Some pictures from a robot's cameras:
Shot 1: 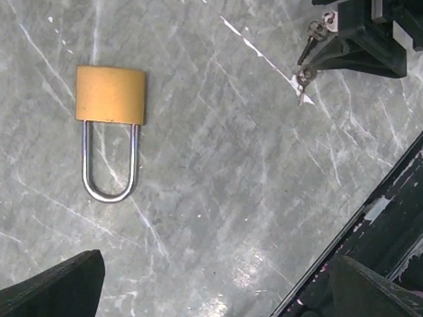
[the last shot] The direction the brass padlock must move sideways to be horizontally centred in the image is right.
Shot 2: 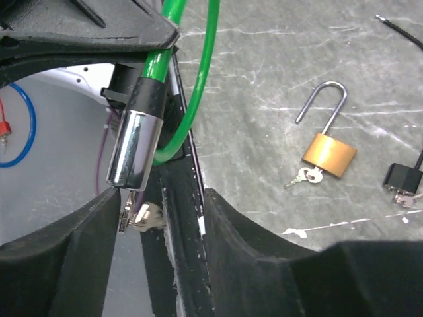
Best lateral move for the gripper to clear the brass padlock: left.
